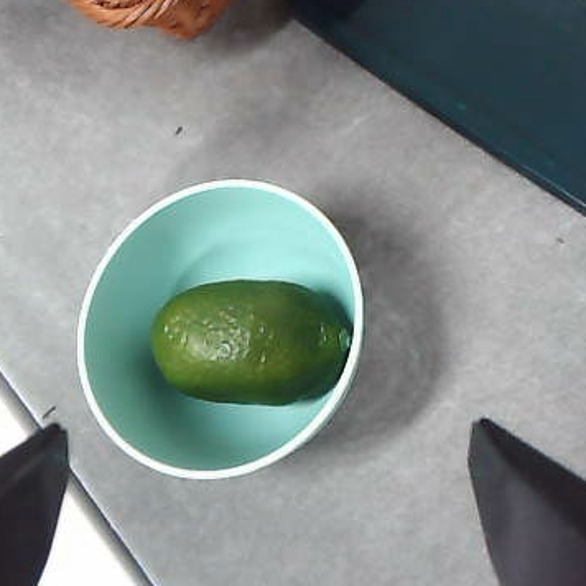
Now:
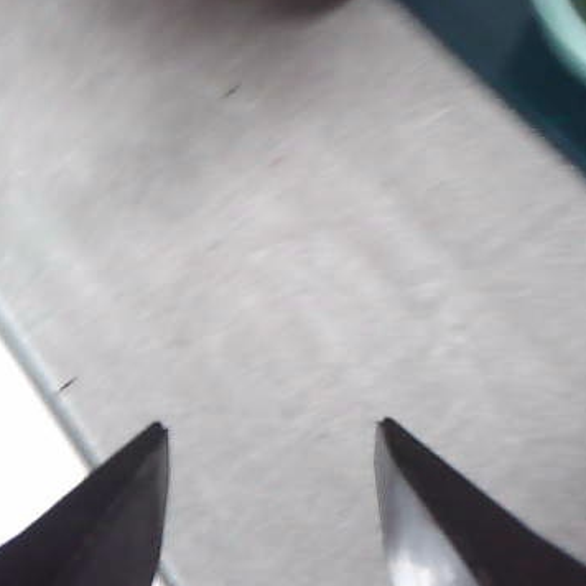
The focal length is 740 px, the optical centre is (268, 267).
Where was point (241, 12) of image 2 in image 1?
[181, 63]
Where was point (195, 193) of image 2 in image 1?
hidden
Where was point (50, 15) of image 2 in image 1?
[22, 93]
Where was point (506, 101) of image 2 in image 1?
[417, 100]
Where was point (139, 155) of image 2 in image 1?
[102, 199]
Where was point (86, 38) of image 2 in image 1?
[53, 107]
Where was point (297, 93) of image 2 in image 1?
[234, 123]
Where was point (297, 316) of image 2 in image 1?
hidden
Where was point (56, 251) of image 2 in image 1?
[35, 293]
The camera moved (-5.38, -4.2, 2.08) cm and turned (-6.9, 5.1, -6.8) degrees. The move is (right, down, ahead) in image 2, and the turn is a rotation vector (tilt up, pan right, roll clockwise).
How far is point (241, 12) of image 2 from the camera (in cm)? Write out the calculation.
Same point in image 1: (181, 63)
Lens distortion: small
With the camera's turn undone = (181, 63) rotated by (6.9, -5.1, 6.8) degrees = (140, -54)
Shift in x = 140 - 241 = -101 px
Pixels from centre = 140 - 268 = -128 px
Depth = (focal length × move right - pixels from centre × move ahead) / shift = (740 × (-5.38) - (-128) × 2.08) / (-101) = (-3981.2 - (-266.24)) / (-101) = -3714.96 / (-101) = 36.8 cm
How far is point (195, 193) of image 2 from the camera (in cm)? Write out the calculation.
Same point in image 1: hidden, so can't triangulate
Estimated depth ≈ 35.0 cm
